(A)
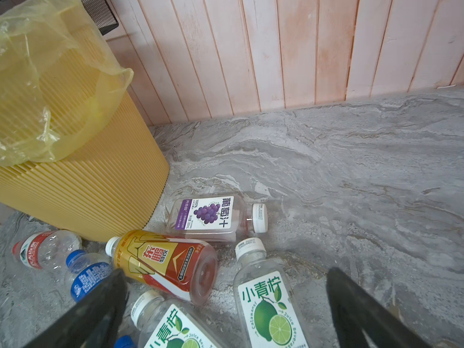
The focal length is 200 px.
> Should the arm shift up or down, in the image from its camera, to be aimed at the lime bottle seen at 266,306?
Camera frame says down.
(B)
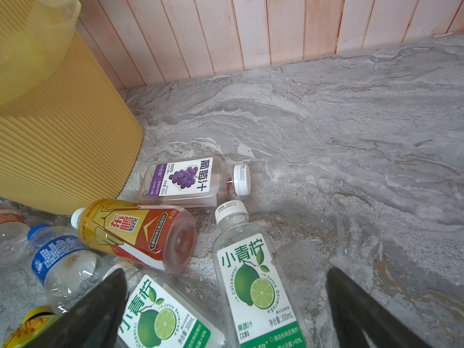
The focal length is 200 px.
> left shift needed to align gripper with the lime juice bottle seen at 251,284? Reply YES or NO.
NO.
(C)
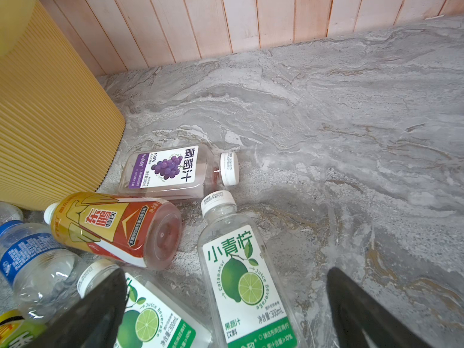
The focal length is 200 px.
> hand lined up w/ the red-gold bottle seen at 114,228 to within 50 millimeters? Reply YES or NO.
NO.
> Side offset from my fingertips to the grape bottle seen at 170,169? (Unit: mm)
69 millimeters left to line up with the grape bottle seen at 170,169.
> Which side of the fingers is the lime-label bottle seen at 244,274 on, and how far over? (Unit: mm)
It comes to 19 millimeters right.
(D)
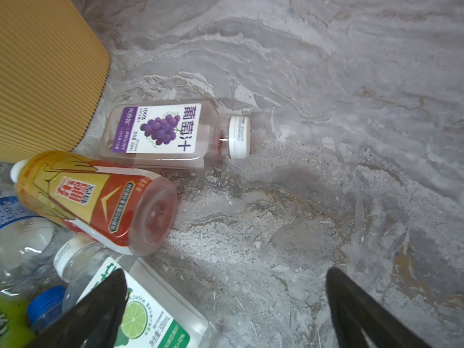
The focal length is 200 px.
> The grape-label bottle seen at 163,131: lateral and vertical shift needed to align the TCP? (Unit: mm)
Slide 61 millimeters left and 23 millimeters up.
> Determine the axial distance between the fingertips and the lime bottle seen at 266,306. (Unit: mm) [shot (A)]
About 67 millimeters along the axis.
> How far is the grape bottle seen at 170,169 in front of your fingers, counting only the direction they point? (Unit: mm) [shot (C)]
170 millimeters or so.
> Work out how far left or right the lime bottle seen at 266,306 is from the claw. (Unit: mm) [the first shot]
Approximately 46 millimeters right.
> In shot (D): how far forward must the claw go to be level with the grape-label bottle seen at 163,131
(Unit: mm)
137 millimeters in the pointing direction.
